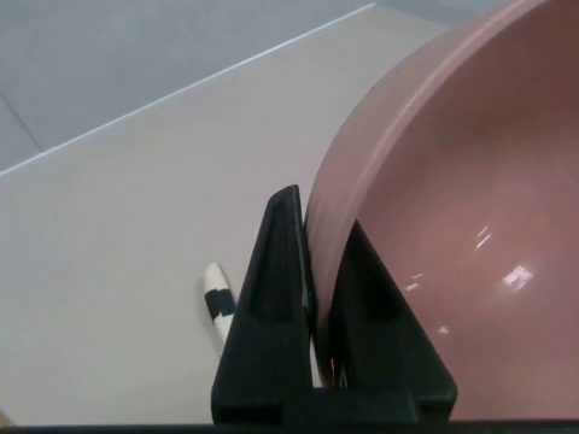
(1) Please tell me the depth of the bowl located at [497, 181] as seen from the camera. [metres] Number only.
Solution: 0.149
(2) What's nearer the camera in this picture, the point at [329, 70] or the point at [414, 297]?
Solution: point at [414, 297]
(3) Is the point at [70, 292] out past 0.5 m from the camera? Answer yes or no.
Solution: no
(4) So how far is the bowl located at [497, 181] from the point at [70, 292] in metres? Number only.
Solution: 0.359
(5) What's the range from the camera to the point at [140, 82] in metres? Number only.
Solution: 0.553
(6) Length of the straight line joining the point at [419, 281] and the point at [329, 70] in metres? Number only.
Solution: 0.537
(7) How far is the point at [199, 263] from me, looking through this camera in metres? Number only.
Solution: 0.372
